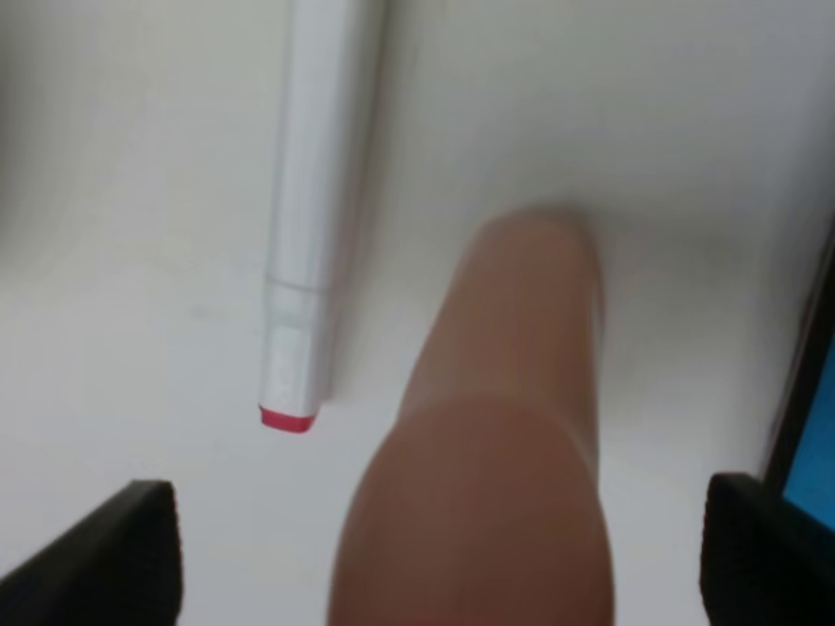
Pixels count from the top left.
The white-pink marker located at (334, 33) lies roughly 8.4 cm from the fingertips.
